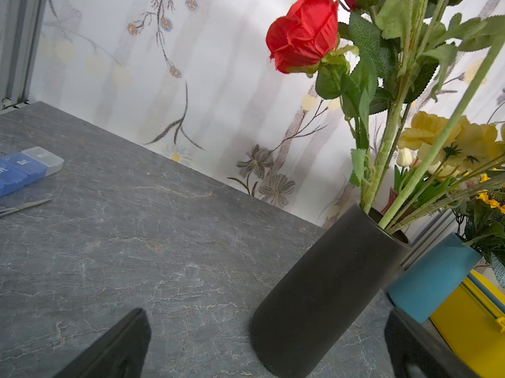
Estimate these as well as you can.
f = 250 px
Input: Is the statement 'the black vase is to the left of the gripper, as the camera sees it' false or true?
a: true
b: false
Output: b
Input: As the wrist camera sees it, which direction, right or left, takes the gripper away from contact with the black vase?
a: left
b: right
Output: a
